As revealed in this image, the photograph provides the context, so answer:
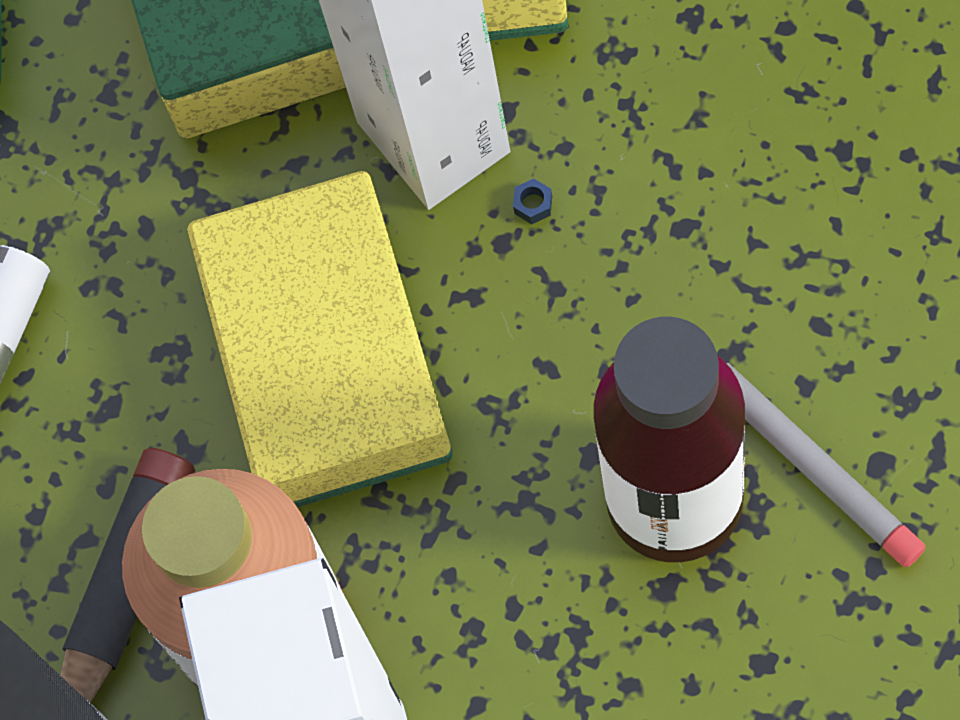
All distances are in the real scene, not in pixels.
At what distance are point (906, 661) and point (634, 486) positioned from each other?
11.9 cm

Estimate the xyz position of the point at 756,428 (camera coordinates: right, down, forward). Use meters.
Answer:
(0.092, 0.023, 0.842)

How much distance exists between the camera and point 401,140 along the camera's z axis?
0.847 metres

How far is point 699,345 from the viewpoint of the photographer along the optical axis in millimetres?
726

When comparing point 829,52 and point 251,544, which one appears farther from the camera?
point 829,52

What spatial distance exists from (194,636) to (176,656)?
0.119 m

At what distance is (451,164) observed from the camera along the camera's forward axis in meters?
0.869

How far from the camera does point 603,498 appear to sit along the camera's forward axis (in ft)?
2.771

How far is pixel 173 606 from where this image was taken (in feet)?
2.447

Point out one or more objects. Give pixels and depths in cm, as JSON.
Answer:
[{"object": "nut", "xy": [532, 190], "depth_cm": 88.3}, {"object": "pen", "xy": [829, 476], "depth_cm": 83.0}]

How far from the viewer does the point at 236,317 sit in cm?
84.5

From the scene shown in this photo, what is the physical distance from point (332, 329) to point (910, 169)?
0.210 meters

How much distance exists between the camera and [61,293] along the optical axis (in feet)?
2.918

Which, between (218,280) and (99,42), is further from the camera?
(99,42)

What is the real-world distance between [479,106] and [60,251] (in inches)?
6.42

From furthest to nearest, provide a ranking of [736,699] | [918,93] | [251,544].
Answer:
[918,93] → [736,699] → [251,544]

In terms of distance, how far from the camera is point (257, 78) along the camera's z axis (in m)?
0.880

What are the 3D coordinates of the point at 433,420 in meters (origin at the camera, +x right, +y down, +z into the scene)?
(-0.015, 0.020, 0.826)
